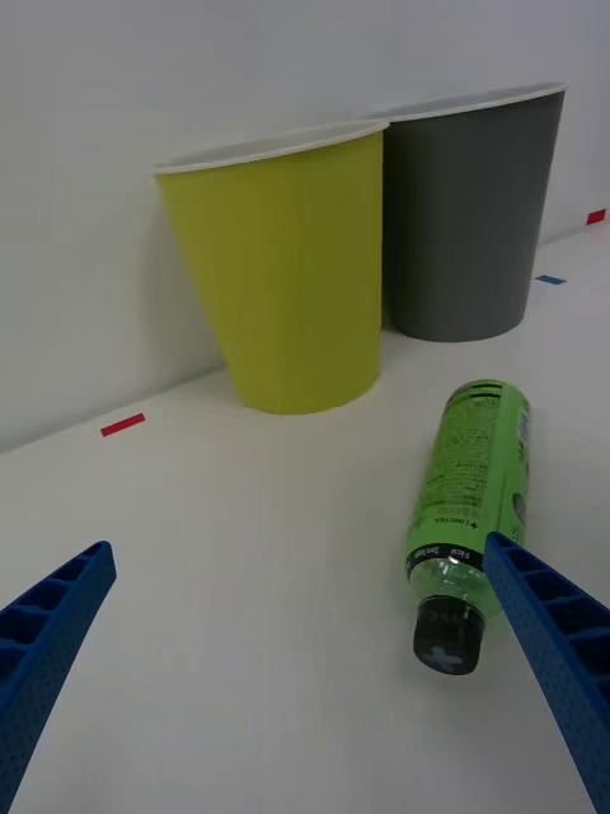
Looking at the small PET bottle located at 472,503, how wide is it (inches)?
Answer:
2.3 inches
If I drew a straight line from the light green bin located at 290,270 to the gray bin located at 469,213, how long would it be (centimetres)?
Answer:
19.7 centimetres
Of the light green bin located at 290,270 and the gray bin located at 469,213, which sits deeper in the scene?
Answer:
The gray bin
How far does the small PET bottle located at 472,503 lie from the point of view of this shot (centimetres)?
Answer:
26.6 centimetres
